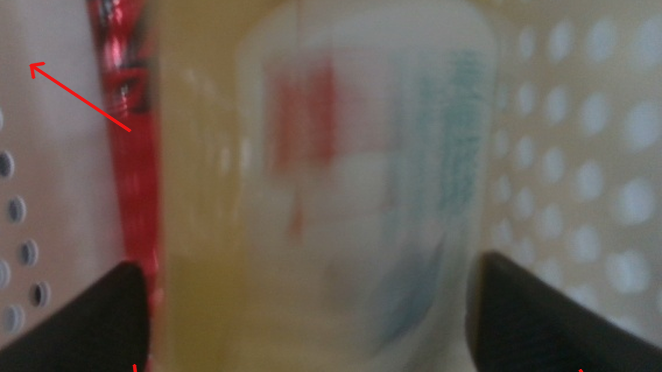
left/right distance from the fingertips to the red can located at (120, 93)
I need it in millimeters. 68 to the left
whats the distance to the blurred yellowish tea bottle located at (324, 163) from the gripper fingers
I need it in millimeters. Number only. 90
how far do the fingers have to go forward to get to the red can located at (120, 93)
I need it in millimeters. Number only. 97
